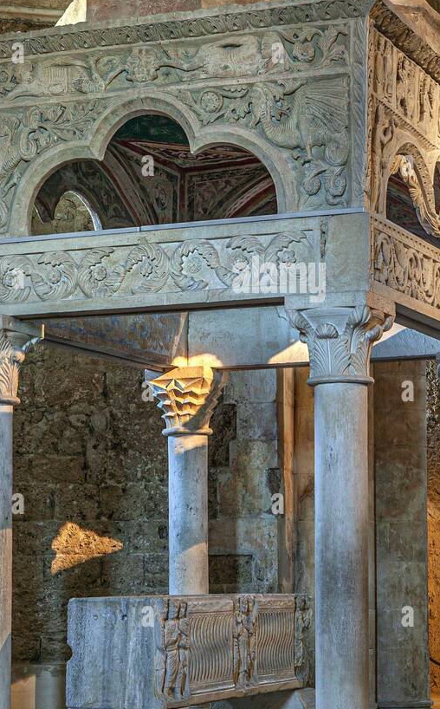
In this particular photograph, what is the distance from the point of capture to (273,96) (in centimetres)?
680

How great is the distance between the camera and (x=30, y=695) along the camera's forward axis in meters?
10.8

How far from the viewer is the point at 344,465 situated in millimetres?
6571

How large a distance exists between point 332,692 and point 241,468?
3.88m

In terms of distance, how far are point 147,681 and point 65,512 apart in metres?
4.38

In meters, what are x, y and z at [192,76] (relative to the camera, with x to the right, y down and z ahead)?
(-0.12, -1.24, 6.94)

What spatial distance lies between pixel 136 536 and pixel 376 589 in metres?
1.90

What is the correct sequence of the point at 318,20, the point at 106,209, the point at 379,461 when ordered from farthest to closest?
the point at 379,461, the point at 106,209, the point at 318,20

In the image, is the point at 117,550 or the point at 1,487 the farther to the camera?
the point at 117,550

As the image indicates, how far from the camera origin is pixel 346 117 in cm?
667

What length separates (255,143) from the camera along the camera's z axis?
6.80 m

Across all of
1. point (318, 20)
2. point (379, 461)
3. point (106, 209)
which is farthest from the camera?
point (379, 461)

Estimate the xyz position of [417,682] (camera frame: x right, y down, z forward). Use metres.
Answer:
(1.30, 2.15, 10.26)

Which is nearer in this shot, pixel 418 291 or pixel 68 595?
pixel 418 291

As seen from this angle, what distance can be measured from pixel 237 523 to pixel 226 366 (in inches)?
66.9

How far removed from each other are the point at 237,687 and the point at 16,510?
145 inches

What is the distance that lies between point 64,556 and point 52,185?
12.4ft

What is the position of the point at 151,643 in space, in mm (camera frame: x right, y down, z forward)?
(-303, 1276, 6949)

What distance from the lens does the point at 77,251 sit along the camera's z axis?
7.14m

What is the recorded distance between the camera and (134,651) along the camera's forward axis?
697cm

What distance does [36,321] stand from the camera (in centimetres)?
742

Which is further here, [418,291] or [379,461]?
[379,461]

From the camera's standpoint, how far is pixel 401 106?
7.07 meters
